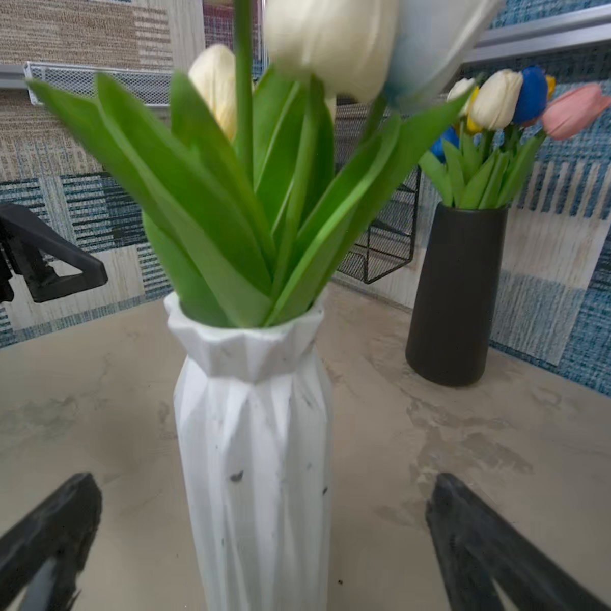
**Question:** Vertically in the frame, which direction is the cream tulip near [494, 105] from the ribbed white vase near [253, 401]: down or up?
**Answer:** Up

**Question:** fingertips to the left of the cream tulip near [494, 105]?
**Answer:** Yes

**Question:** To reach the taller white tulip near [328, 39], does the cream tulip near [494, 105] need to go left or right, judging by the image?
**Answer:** Left

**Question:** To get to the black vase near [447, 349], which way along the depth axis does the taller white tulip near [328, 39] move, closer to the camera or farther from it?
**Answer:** Farther

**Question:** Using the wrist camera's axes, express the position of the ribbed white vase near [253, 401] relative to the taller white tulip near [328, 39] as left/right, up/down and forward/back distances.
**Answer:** 18 millimeters to the left, 91 millimeters down, 57 millimeters forward

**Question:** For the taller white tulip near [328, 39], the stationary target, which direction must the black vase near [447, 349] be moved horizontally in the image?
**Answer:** Left

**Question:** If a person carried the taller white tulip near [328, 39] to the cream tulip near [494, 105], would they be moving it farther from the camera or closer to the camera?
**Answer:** Farther

